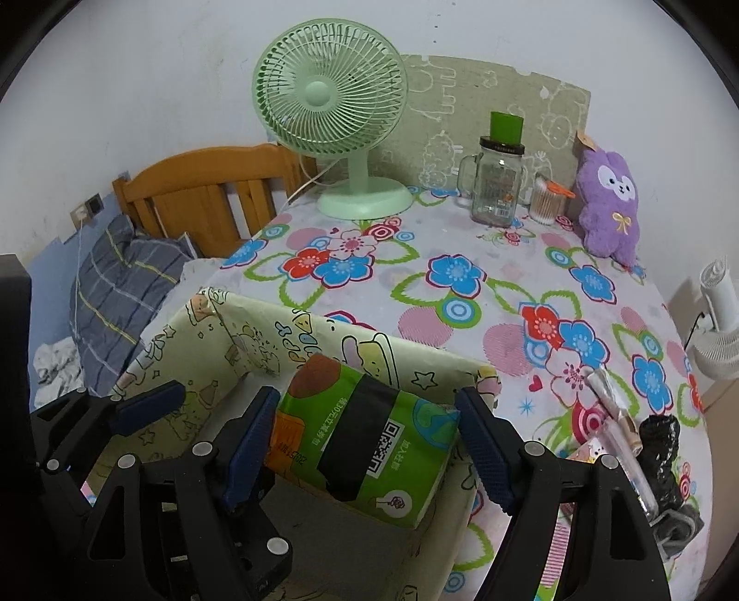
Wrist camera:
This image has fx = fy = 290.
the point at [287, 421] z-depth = 10.5 centimetres
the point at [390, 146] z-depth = 50.8 centimetres
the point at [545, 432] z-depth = 18.7 centimetres
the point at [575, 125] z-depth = 33.6 centimetres
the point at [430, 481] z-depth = 9.0 centimetres
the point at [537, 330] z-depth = 26.3 centimetres
